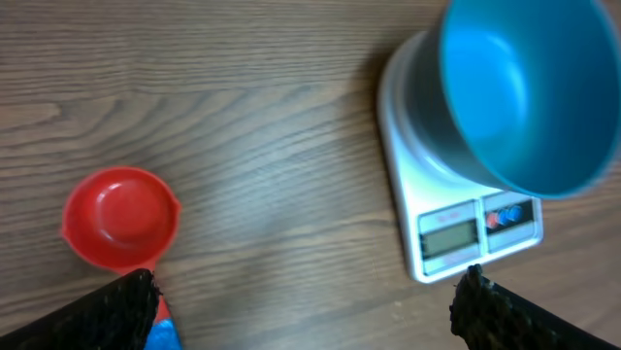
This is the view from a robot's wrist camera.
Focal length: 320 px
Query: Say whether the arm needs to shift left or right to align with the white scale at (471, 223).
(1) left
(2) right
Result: (2)
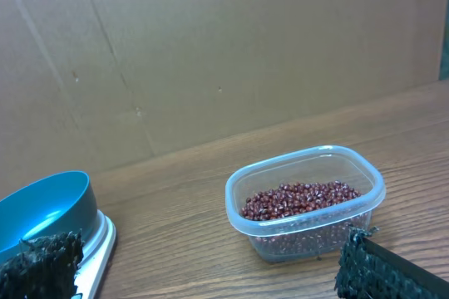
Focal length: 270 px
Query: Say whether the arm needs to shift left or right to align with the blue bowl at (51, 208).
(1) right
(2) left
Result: (2)
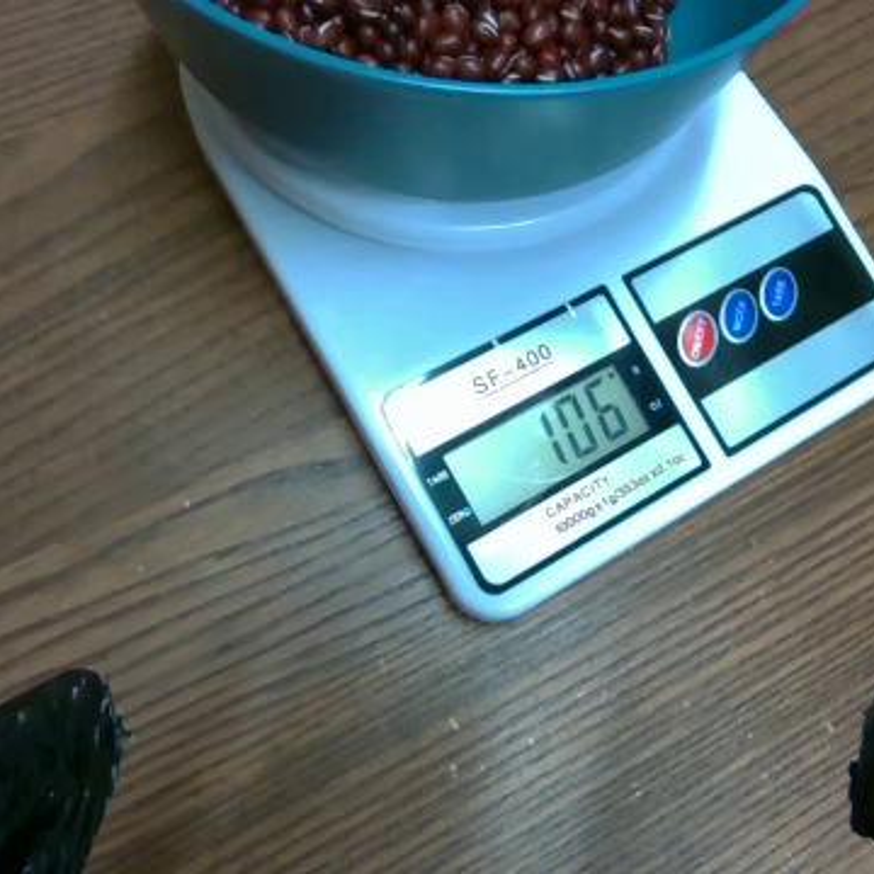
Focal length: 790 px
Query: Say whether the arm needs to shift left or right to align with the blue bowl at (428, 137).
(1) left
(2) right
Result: (1)
